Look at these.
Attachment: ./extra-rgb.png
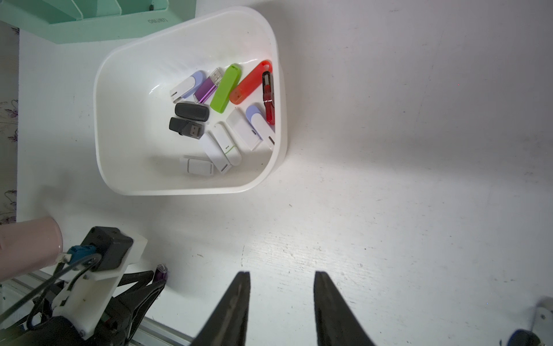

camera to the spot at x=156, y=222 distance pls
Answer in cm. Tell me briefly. It's about 29.7 cm away.
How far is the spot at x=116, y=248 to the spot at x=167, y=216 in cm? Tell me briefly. Around 9.6 cm.
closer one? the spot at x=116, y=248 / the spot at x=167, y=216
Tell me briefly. The spot at x=116, y=248 is closest.
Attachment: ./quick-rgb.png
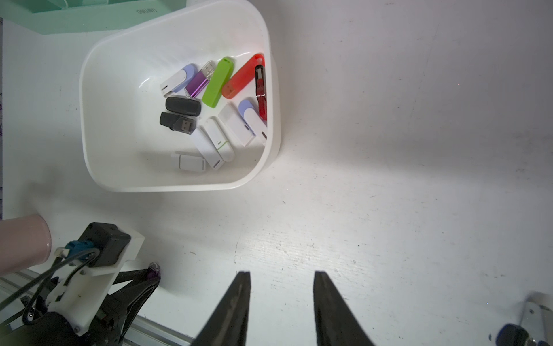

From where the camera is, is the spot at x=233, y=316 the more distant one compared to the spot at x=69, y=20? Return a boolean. False
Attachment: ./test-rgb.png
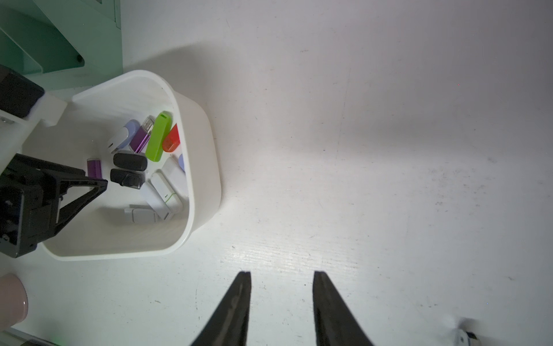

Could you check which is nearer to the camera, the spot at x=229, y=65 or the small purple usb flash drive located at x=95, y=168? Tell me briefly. The spot at x=229, y=65 is closer.
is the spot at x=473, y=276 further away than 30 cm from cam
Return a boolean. False
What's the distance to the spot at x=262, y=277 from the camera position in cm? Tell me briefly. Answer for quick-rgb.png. Estimated at 24.1 cm.
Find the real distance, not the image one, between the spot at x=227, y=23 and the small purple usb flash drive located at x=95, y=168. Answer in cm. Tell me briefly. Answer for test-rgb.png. Just about 25.9 cm.
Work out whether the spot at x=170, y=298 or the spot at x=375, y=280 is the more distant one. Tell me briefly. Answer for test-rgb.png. Looks like the spot at x=170, y=298.
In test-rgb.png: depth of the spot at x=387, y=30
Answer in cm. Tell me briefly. It's 17.7 cm away.
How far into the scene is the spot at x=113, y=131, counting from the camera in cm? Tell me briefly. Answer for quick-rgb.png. 27.0 cm, roughly.
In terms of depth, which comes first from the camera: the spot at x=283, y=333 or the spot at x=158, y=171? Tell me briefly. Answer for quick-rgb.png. The spot at x=283, y=333 is nearer the lens.
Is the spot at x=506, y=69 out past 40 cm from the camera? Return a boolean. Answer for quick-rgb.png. False
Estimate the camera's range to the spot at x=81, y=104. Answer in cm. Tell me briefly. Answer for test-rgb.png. Roughly 21.6 cm.
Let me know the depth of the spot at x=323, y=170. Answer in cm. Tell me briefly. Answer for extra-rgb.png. 22.0 cm, roughly.
